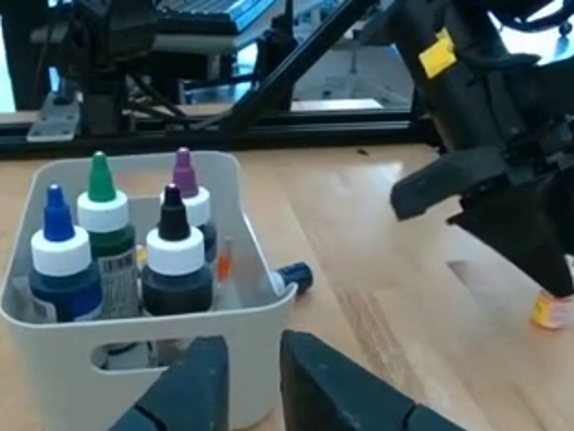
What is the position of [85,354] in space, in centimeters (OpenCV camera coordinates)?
(-8.8, 6.1, 24.9)

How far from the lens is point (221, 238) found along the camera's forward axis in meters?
0.415

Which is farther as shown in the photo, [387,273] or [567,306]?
[387,273]

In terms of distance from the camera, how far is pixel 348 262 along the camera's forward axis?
0.462 m

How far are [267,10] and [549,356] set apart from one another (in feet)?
2.646

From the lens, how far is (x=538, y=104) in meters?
0.359

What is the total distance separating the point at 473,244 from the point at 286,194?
0.168 m

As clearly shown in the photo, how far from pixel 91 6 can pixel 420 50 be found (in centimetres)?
32.5

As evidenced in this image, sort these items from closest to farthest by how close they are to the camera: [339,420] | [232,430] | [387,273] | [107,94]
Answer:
[339,420] < [232,430] < [387,273] < [107,94]

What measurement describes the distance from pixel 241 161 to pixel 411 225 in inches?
7.88

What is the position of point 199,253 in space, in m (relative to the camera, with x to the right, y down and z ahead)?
(-0.041, 0.018, 0.274)

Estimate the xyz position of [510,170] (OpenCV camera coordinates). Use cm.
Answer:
(12.4, -2.5, 36.0)

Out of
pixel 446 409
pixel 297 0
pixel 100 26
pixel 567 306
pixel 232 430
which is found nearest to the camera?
pixel 232 430

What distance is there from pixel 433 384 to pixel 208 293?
0.148m

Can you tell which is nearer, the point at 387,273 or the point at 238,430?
the point at 238,430

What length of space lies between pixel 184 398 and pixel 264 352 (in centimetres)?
20.6

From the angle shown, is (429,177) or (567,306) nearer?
(429,177)

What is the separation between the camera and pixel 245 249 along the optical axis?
0.378 metres

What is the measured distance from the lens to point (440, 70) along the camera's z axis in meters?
0.381

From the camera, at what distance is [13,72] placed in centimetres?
99.8

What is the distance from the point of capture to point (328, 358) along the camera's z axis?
3.66 inches

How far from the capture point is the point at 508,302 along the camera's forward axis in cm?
42.7

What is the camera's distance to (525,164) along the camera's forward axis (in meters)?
0.368
